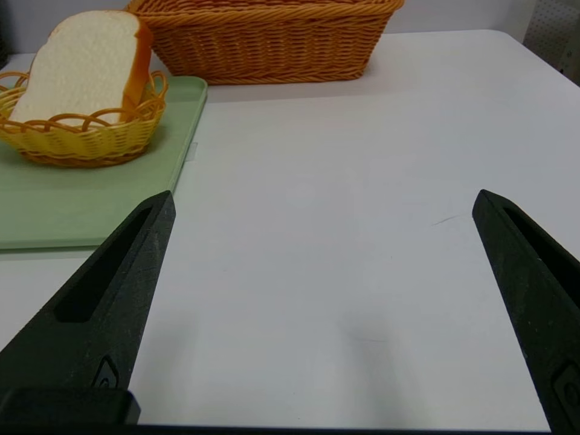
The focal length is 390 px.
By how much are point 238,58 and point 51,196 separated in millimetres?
238

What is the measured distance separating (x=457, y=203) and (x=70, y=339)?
267 mm

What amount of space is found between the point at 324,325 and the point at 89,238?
0.558 feet

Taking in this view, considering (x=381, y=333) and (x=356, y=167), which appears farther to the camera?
(x=356, y=167)

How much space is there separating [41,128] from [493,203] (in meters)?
0.315

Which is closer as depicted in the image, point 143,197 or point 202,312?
point 202,312

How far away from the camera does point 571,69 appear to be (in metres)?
0.807

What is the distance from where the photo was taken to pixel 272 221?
0.278 metres

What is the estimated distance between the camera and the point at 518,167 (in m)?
0.311

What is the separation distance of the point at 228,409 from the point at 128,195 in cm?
19.0

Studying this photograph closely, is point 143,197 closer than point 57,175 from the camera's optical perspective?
Yes

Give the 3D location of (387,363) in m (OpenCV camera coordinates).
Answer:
(0.048, 0.072, 0.194)

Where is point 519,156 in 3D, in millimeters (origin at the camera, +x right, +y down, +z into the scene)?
(189, -50, 322)

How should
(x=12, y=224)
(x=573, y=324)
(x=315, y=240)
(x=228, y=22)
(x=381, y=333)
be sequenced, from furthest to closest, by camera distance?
(x=228, y=22)
(x=12, y=224)
(x=315, y=240)
(x=381, y=333)
(x=573, y=324)

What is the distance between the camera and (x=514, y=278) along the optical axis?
0.096m

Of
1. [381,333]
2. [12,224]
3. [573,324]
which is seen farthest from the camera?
[12,224]

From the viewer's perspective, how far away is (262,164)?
33.1 centimetres

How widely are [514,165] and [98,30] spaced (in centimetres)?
37.8

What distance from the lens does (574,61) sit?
2.612ft

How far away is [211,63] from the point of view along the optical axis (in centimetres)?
43.5

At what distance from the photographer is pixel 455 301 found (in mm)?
219

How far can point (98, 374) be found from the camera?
0.071 m

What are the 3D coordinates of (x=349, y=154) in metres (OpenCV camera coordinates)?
(0.051, -0.053, 0.336)
